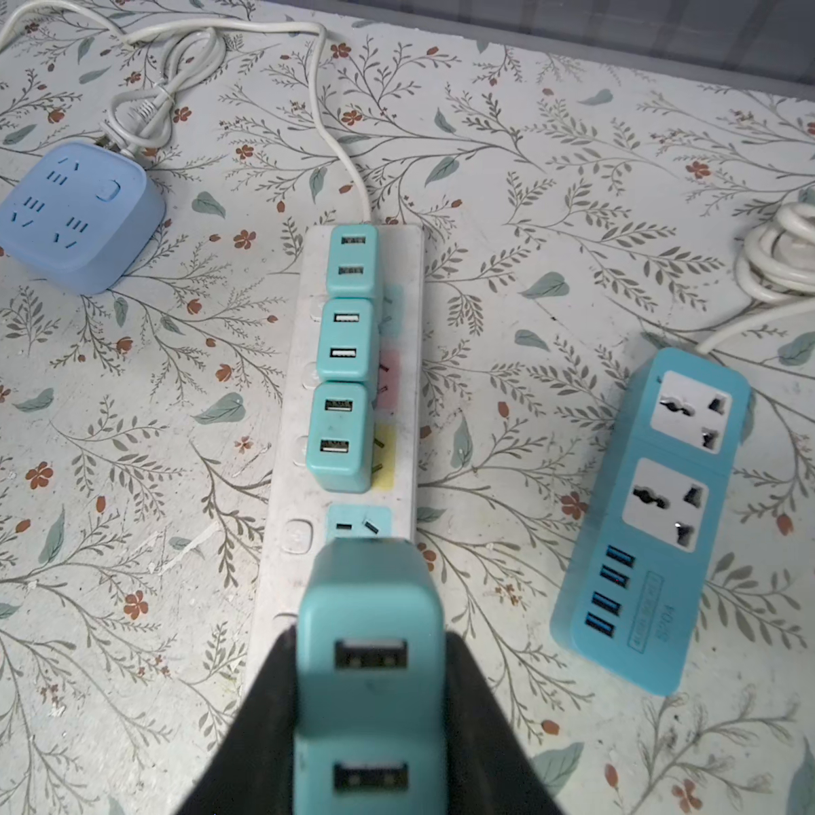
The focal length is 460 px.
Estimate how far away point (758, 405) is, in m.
0.266
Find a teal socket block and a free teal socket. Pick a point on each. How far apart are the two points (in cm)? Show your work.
Teal socket block: at (339, 443), depth ≈ 20.4 cm
Free teal socket: at (349, 327), depth ≈ 22.1 cm
Difference across the image ≈ 5.1 cm
Depth difference = 22.1 - 20.4 = 1.7 cm
Total distance = √(difference across the image² + depth difference²) = √(5.1² + 1.7²) = 5.4 cm
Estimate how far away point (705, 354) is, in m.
0.279
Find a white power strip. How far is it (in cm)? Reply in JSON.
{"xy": [299, 502], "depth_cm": 24.1}
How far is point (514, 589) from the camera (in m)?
0.245
